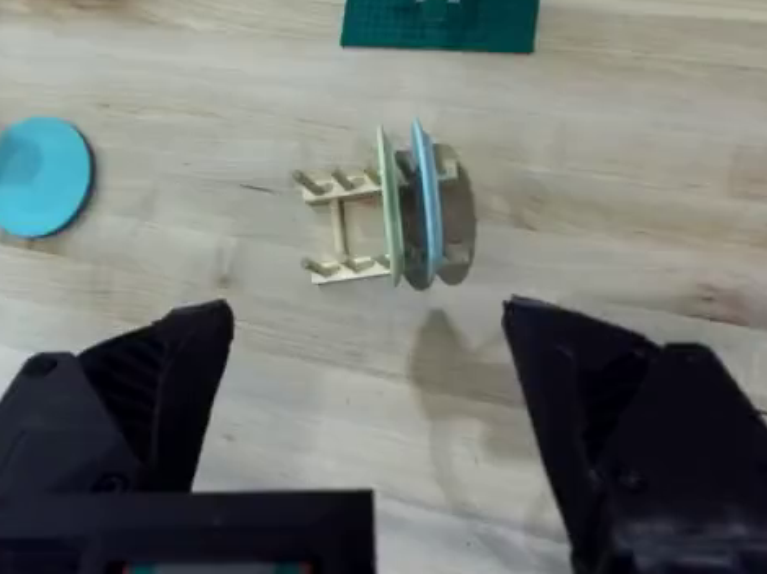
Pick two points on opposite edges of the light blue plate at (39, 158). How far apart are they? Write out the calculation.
Physical size ≈ 11.3 cm
Edge pixels: (38, 118), (38, 235)
Size in pixels = 235 - 118 = 117 px
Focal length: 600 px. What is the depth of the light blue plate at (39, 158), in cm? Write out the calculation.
Distance = focal length · physical size / size in pixels = 600 · 11.3 / 117 = 57.9 cm
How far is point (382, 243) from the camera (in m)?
0.484
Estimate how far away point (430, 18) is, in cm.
49.4
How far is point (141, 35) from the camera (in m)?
0.556
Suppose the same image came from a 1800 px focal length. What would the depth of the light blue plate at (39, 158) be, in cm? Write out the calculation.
Distance = focal length · physical size / size in pixels = 1800 · 11.3 / 117 = 173.8 cm
